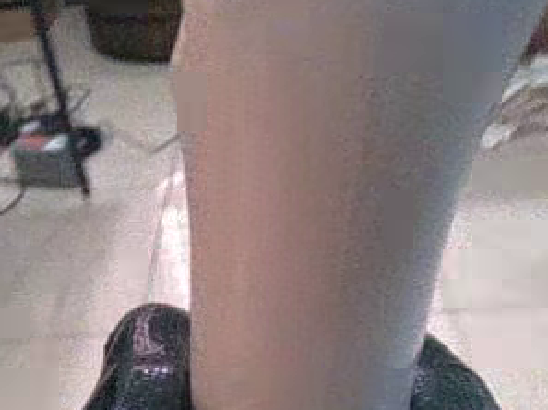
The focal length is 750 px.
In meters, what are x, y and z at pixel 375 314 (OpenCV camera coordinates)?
(0.008, 0.008, 0.058)

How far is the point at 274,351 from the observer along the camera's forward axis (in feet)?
0.191

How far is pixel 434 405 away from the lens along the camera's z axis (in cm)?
6.8

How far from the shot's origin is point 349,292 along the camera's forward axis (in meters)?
0.056

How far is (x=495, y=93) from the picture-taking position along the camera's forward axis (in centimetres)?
6.0

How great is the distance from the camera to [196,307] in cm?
6.3

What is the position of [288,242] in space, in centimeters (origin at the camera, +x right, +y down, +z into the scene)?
(0.1, 0.3, 5.5)

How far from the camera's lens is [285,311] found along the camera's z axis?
5.7 centimetres

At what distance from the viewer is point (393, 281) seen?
58mm

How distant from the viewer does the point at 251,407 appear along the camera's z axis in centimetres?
6.1

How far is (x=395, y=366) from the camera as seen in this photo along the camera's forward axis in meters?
0.062
